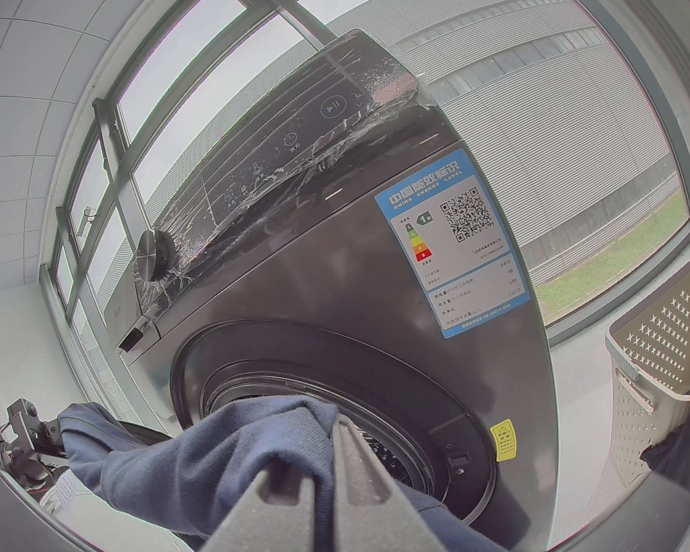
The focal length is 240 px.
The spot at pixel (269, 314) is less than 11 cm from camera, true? Nope.
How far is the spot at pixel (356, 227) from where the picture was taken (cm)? 15.8 cm.
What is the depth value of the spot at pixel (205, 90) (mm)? 968 mm.
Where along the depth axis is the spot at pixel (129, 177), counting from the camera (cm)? 118.8 cm.
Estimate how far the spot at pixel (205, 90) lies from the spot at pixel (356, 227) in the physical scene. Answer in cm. 149.9 cm.
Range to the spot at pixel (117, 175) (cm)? 111.4 cm.
